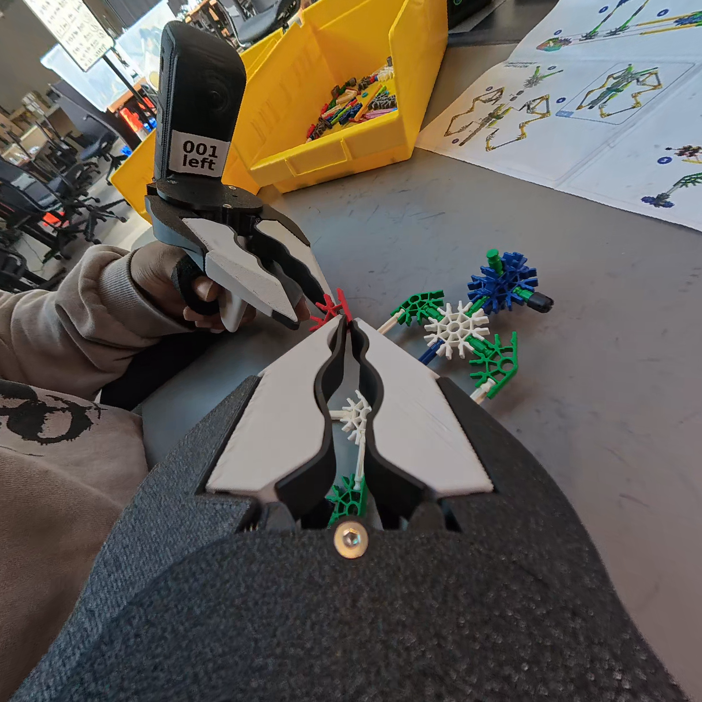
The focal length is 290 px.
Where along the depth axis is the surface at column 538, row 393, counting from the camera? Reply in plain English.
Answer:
It's about 16cm away.
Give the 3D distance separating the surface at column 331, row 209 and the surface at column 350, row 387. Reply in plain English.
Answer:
~23cm
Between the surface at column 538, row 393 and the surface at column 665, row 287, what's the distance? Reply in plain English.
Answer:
Estimated: 9cm.
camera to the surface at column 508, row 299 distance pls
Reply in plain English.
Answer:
About 17cm from the camera.
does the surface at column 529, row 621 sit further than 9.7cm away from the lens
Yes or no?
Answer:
No.
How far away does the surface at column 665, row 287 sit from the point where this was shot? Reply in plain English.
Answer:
Approximately 16cm.
